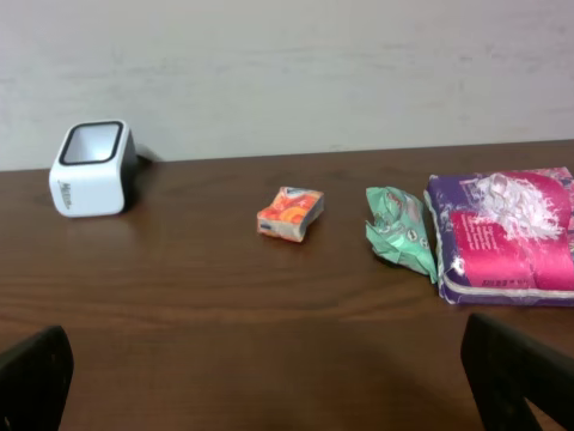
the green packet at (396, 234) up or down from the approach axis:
down
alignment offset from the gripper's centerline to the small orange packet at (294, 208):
right: 0.036 m and down: 0.094 m
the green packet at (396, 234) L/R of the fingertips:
right
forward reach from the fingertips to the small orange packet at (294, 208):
0.304 m
